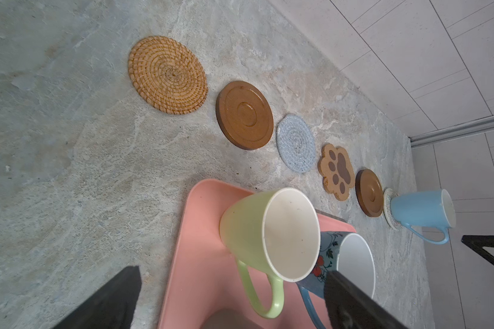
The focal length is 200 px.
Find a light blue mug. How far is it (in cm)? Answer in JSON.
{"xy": [344, 255], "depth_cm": 25.3}
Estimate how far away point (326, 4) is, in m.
0.471
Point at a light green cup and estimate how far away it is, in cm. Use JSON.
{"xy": [261, 216], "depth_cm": 18.8}
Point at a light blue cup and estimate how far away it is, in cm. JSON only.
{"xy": [426, 209], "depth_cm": 49.4}
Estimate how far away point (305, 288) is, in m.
0.290
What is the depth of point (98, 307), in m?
0.066
